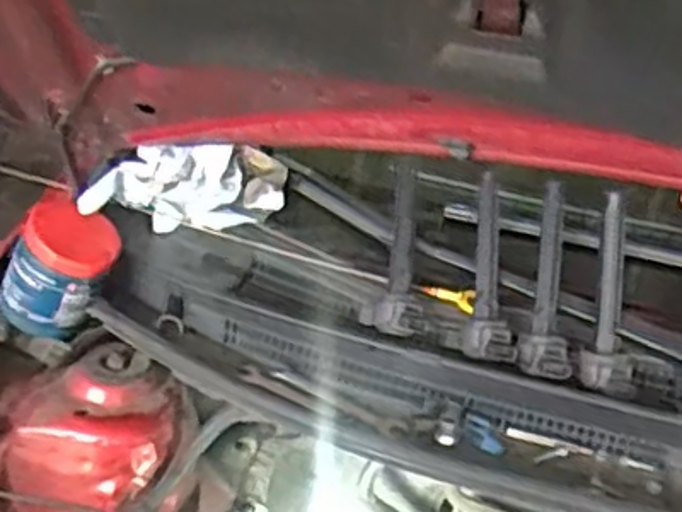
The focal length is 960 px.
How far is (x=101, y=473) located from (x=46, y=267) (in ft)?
0.710

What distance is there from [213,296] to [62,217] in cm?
16.8

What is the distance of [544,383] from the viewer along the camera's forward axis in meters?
0.853

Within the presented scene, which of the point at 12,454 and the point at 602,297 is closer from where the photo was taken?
the point at 602,297

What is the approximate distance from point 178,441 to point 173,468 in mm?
29

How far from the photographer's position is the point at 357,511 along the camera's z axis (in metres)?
1.221

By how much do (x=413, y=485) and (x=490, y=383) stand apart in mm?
327

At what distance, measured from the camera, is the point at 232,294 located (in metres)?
0.955

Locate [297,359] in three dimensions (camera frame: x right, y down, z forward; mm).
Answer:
(-42, 99, 922)

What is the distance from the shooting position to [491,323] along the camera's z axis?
34.56 inches

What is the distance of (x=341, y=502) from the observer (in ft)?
4.001

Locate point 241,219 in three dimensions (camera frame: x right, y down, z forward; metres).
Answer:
(-0.108, -0.040, 1.037)

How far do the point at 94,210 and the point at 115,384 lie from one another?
18.6 centimetres

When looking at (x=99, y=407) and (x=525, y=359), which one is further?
(x=99, y=407)

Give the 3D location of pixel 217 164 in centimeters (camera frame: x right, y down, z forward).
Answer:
(-13.0, -9.6, 100.1)

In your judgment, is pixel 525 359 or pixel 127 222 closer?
pixel 525 359

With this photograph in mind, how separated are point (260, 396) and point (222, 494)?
29.7 centimetres

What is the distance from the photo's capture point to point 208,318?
0.948 meters

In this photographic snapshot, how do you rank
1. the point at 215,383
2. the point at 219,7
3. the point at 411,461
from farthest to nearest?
the point at 215,383 → the point at 411,461 → the point at 219,7

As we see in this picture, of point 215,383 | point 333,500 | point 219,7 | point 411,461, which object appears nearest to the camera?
point 219,7

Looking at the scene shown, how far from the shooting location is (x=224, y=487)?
3.870ft

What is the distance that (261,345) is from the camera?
0.931 meters

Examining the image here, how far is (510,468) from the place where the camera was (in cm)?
84.1
